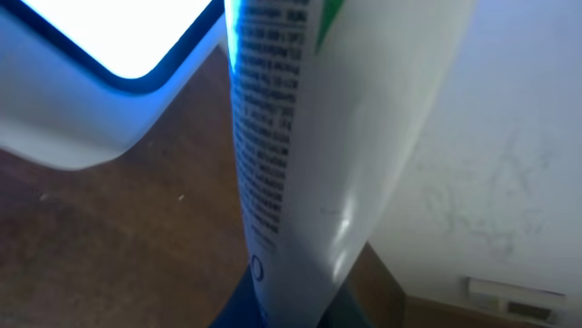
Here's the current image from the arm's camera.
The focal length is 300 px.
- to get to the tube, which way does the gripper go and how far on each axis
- You'd move 0.9 cm to the right, 6.6 cm up and 1.8 cm back.
